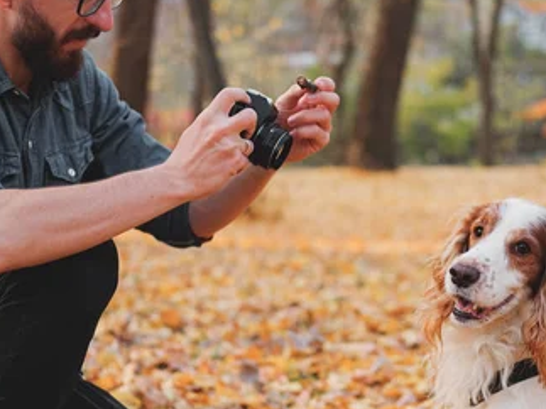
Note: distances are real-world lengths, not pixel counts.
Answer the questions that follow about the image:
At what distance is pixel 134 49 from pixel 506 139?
22496 millimetres

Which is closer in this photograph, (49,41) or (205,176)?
(205,176)

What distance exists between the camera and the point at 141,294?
8484 mm

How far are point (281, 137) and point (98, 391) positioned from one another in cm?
106

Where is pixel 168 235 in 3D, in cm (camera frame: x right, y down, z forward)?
(-36, 11, 355)

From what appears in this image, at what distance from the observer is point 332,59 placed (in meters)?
32.5

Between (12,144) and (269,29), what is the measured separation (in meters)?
27.6

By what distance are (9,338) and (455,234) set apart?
1.42 metres

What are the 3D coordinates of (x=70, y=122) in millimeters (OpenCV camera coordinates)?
(-671, -271, 3427)

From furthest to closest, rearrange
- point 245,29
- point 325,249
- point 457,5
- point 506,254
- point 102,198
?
point 457,5 > point 245,29 > point 325,249 > point 506,254 > point 102,198

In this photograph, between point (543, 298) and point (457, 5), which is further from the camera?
point (457, 5)

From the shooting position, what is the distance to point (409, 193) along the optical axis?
17488mm

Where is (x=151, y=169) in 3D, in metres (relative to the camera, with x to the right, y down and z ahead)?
(-0.31, -0.09, 2.58)

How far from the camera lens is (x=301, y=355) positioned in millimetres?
6579

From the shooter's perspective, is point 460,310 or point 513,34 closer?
point 460,310

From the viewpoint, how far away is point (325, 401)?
5444mm

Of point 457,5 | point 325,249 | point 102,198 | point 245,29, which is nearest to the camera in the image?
point 102,198

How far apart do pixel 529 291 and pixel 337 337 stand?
4.14 meters

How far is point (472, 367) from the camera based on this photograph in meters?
3.01

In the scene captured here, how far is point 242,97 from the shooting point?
2728 millimetres

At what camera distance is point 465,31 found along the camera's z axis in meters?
41.0

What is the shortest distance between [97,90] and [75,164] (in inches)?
13.0

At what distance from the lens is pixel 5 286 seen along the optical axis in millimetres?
2780
